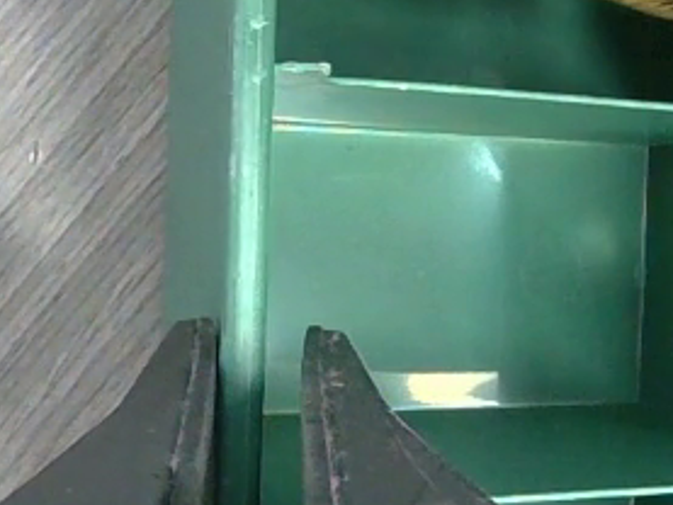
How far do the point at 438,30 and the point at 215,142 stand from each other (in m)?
0.09

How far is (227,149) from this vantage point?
126mm

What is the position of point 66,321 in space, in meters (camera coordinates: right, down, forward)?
(-0.052, 0.013, 0.198)

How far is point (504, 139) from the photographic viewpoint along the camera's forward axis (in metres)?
0.22

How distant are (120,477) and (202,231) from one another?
5.9 centimetres

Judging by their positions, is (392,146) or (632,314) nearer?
(392,146)

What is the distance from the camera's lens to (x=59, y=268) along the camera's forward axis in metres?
0.20

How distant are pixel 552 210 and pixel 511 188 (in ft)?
0.04

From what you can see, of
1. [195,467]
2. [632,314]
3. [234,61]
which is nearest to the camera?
[195,467]

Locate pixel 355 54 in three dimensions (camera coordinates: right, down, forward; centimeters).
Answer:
(0.4, -4.0, 20.9)

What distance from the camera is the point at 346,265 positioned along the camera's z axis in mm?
215

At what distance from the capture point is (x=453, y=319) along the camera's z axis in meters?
0.22

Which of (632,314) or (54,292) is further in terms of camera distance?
(632,314)

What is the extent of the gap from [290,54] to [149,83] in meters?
0.03

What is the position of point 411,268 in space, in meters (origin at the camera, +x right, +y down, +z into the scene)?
(0.015, 0.003, 0.220)

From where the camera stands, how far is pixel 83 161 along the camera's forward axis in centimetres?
19.8

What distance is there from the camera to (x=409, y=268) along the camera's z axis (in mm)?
220

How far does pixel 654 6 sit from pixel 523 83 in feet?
0.23

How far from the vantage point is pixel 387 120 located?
0.19m

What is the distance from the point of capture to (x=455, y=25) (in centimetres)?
21.5

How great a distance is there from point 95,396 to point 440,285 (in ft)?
0.24

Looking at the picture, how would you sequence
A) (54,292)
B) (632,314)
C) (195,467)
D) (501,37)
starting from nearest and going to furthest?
1. (195,467)
2. (54,292)
3. (501,37)
4. (632,314)
